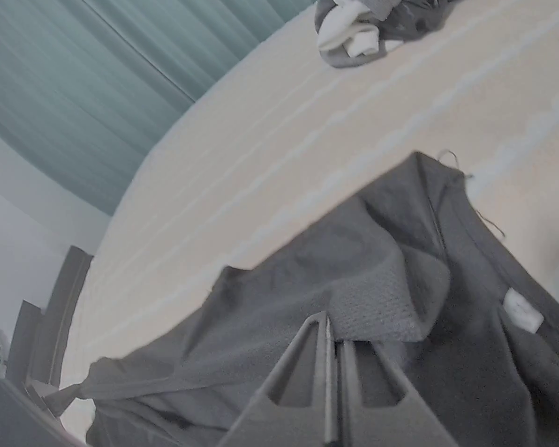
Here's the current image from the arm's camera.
If I'm looking through this camera, how far away is the spot at pixel 341,216? In centimetres, please. Use a full sentence.
Answer: The spot at pixel 341,216 is at a depth of 14.2 cm.
Roughly how far is the spot at pixel 140,61 from the spot at pixel 341,216 in the actual scene? In centimetres, please. Use a full sentence.
Answer: The spot at pixel 140,61 and the spot at pixel 341,216 sit about 177.2 cm from each other.
Please estimate how far the spot at pixel 434,89 lies from the spot at pixel 201,68. In centimetres, please. Use a full sentence.
Answer: The Euclidean distance from the spot at pixel 434,89 to the spot at pixel 201,68 measures 159.3 cm.
How far does the camera sit from the spot at pixel 434,89? In centimetres, please. Use a full sentence.
Answer: The spot at pixel 434,89 has a depth from the camera of 15.8 cm.
Depth estimate for the spot at pixel 226,91, please. In centimetres, please. Use a full sentence.
Answer: In camera coordinates, the spot at pixel 226,91 has a depth of 76.6 cm.
need distance the spot at pixel 371,81 to the spot at pixel 317,249
In centimetres, please. Use a full sentence.
Answer: The actual distance between the spot at pixel 371,81 and the spot at pixel 317,249 is close to 20.2 cm.
